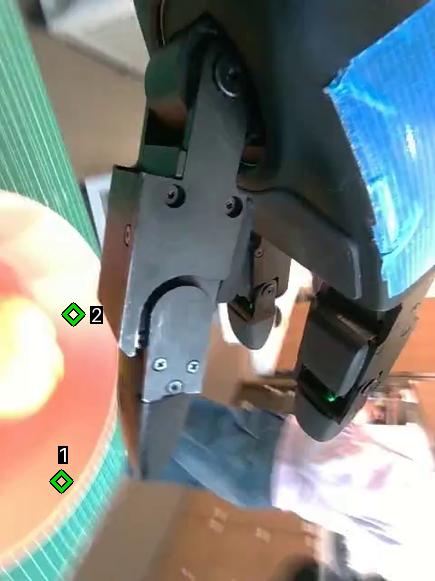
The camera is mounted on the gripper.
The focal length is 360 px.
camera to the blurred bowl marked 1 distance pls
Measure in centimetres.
23.7cm.

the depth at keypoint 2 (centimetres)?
27.4cm.

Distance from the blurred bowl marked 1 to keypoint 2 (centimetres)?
11.6cm.

